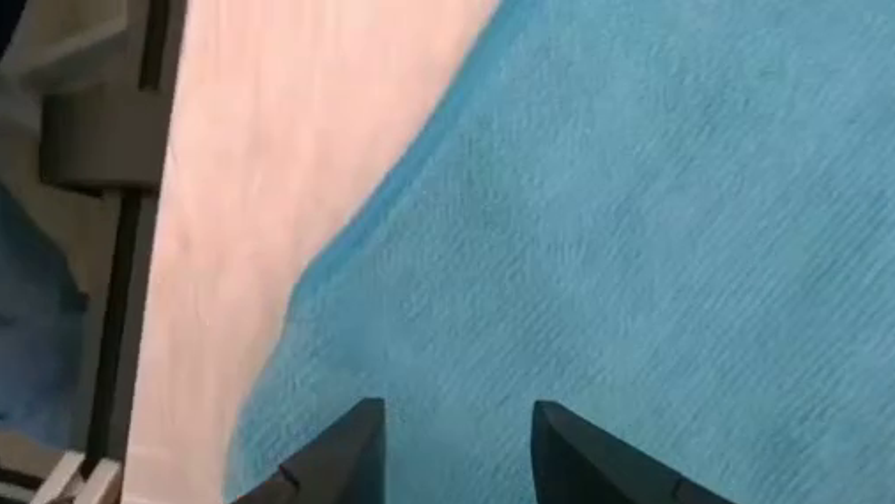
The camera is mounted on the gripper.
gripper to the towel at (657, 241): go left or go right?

Right!

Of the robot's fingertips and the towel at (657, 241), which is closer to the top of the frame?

The towel at (657, 241) is closer to the top edge than the robot's fingertips.

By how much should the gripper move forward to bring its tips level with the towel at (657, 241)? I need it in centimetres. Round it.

Close to 3cm.

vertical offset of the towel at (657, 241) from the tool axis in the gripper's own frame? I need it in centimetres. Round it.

The gripper should go 3cm up.

